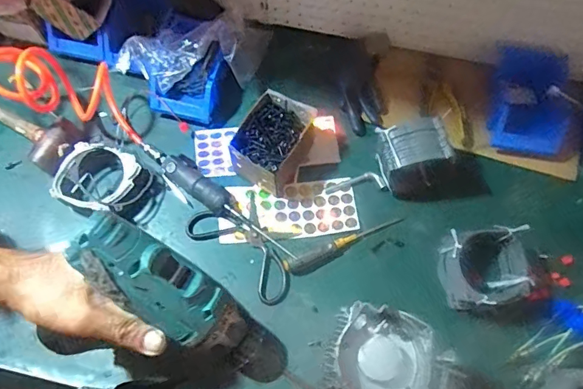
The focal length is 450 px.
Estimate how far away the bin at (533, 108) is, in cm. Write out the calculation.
Edges: (529, 47), (529, 157)
Real size ~ 20.1 cm
Size in the image = 157 - 47 = 110 px
Distance = focal length * real size / size in the image = 450 * 20.1 / 110 = 82.2 cm
